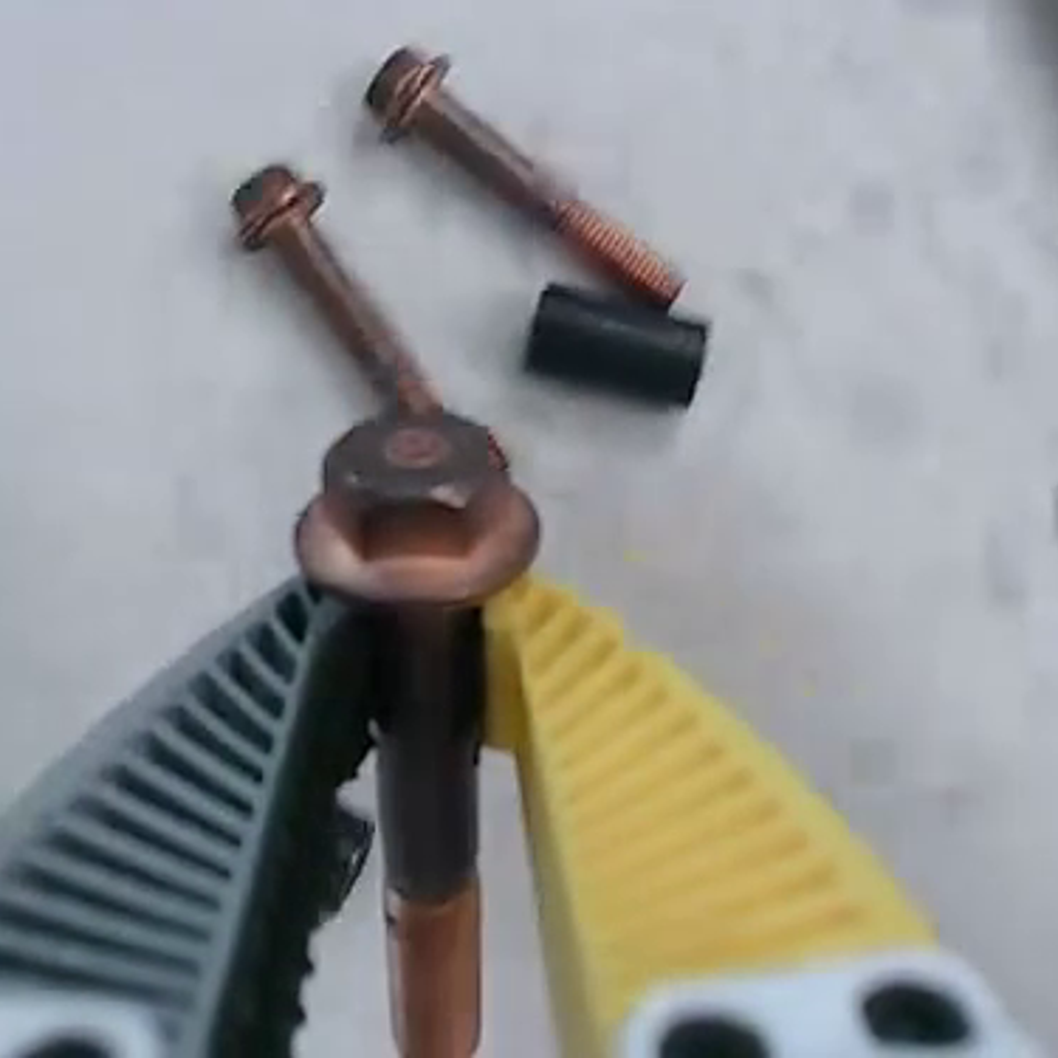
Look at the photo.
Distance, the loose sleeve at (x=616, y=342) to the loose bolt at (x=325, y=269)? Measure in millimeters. around 60 millimeters
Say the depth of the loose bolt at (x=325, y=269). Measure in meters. around 0.253 meters
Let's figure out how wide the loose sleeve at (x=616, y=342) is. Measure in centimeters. around 1.8 centimeters
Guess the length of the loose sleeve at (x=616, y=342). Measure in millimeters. around 33 millimeters
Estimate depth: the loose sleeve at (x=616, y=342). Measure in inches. around 9.5 inches
